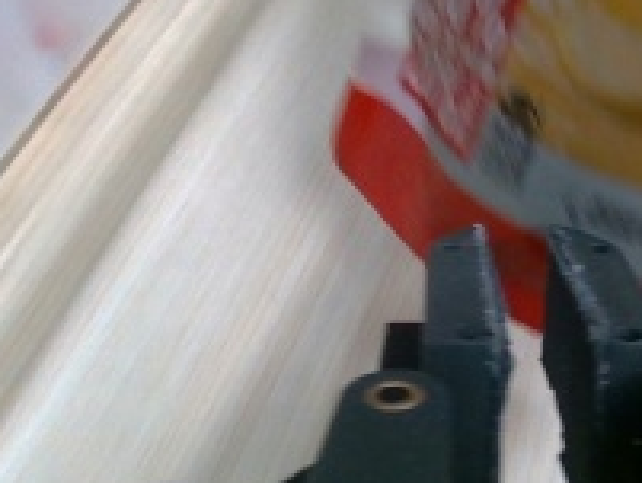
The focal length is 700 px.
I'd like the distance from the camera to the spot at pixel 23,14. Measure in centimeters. 15 cm
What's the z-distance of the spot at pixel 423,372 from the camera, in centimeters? 8 cm
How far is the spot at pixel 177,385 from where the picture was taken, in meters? 0.15 m
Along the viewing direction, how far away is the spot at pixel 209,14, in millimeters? 196 mm
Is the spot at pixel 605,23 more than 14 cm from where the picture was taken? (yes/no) no
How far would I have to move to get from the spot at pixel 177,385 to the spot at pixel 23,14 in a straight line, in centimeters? 8 cm
